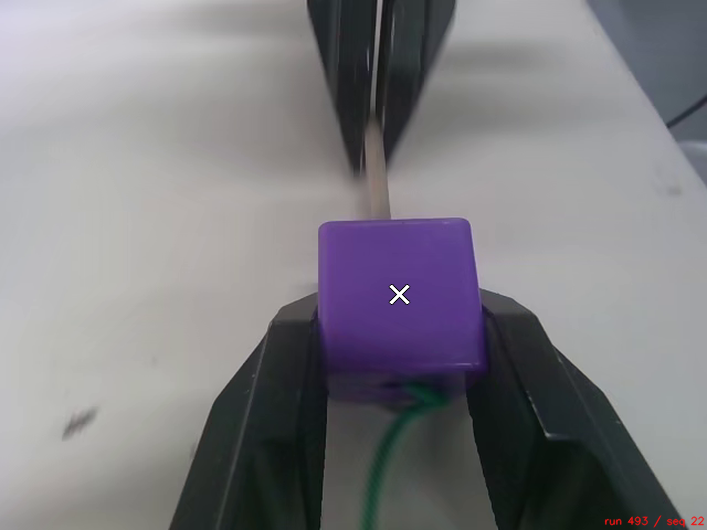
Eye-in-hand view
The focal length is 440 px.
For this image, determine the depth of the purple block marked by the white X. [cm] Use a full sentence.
Seen from the camera, the purple block marked by the white X lies at a depth of 7.6 cm.

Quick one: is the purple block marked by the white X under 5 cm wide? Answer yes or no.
Yes

